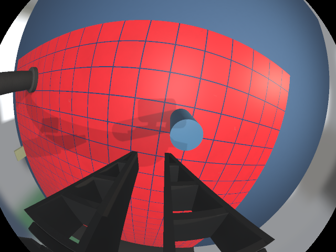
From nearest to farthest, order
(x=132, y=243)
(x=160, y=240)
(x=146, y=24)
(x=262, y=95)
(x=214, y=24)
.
(x=146, y=24) < (x=262, y=95) < (x=160, y=240) < (x=132, y=243) < (x=214, y=24)

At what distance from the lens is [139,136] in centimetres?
22.5

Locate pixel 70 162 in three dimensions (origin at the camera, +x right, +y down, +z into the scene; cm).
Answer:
(-30.6, 11.6, 25.9)

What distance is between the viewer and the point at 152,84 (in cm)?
19.6

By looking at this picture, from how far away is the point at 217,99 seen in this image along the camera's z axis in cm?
20.1

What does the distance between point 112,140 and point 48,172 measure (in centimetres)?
45.2

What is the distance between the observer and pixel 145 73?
190 millimetres

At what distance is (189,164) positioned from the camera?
0.243 metres

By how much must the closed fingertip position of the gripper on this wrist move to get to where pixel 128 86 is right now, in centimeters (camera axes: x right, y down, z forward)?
(-6.0, -10.1, 11.0)

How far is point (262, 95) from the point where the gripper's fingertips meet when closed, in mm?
265

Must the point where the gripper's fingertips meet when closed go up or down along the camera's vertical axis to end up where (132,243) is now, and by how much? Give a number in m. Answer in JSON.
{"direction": "down", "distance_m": 0.721}

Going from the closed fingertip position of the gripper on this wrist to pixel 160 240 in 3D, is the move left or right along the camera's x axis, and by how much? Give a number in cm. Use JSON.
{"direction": "left", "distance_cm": 3.0}

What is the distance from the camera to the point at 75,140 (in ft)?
0.767

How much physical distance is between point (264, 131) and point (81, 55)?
464 mm

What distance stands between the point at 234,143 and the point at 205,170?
0.091m

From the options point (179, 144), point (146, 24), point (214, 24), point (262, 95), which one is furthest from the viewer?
point (214, 24)

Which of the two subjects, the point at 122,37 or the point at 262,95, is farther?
the point at 262,95

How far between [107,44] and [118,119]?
161 millimetres

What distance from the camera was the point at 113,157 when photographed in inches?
9.55

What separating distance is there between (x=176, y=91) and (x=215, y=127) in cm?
10.2

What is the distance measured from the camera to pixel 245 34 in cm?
81.2

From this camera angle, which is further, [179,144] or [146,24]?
[146,24]

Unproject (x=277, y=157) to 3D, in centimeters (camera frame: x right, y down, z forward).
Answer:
(179.7, 52.4, 126.3)

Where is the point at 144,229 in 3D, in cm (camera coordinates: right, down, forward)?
(-10.4, 45.2, 35.6)

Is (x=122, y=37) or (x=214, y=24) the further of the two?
(x=214, y=24)

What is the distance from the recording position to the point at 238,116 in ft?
0.687

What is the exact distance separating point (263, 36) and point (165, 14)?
1.226 meters
